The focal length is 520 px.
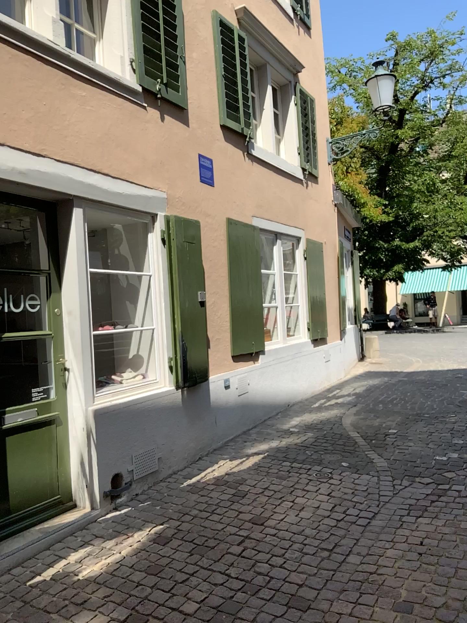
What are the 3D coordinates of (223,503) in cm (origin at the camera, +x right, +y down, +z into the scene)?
(-8, 140, 377)

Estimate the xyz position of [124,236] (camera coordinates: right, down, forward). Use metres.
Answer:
(-0.98, -0.66, 4.64)

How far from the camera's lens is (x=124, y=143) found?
4203 mm

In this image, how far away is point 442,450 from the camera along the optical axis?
4.62 meters

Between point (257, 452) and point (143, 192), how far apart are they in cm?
255

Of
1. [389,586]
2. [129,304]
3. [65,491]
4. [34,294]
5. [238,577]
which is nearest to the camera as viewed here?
[389,586]

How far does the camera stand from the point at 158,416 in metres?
4.39

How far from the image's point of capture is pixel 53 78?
3.57 m

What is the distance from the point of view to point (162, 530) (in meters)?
3.39

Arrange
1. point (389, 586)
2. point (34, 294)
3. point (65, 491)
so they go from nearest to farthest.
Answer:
point (389, 586) → point (65, 491) → point (34, 294)

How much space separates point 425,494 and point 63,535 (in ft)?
8.23

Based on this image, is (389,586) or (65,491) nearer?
(389,586)

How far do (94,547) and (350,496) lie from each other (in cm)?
181

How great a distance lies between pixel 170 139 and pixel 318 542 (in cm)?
369

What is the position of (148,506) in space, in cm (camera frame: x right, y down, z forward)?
(-62, 142, 376)

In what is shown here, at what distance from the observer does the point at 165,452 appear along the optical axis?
14.4 ft

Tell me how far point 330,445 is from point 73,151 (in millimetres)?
3409

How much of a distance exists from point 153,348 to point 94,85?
2.15 metres

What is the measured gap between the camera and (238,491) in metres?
3.98

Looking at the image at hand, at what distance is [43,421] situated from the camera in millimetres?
3613

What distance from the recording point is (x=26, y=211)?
3.92m
